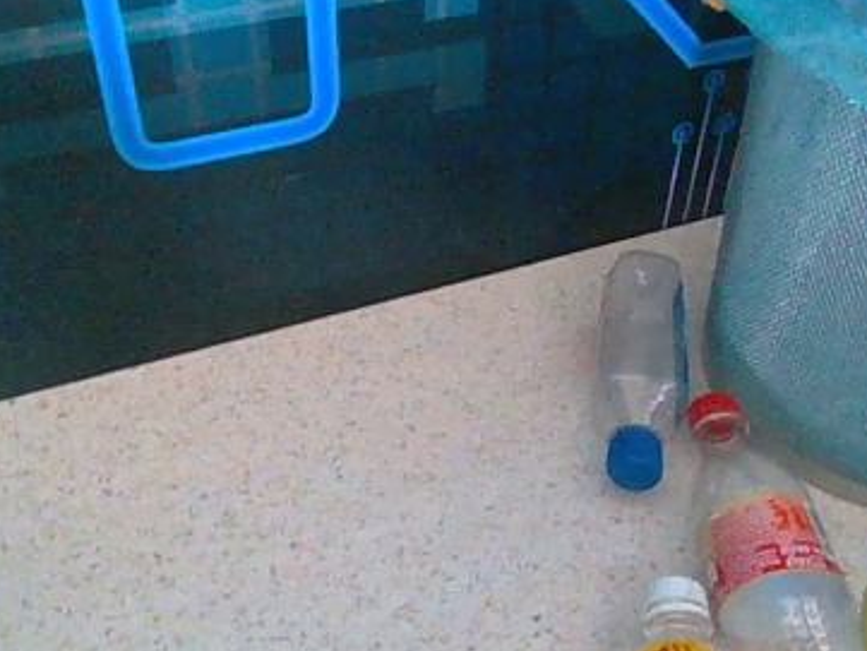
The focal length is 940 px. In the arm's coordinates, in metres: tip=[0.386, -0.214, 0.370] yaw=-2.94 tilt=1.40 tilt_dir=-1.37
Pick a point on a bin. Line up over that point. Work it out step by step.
Bin: at (836, 296)
Where the gripper would land: below the image
Offset right in the image ≈ 0.219 m
Offset up in the image ≈ 0.311 m
Image right, in the arm's axes = (cos(yaw), sin(yaw)) = (cos(-2.94), sin(-2.94)) = (-0.980, -0.200)
Image up, in the arm's axes = (-sin(yaw), cos(yaw)) = (0.200, -0.980)
Move = offset right · image right + offset up · image up = 0.219 · (-0.980, -0.200) + 0.311 · (0.200, -0.980) = (-0.152, -0.349) m
Goal = tip + move = (0.386, -0.214) + (-0.152, -0.349) = (0.234, -0.563) m
Length of the move = √((-0.152)² + (-0.349)²) = 0.381 m
Lined up before the move (within 0.02 m)? 0.381 ≥ 0.02, so no
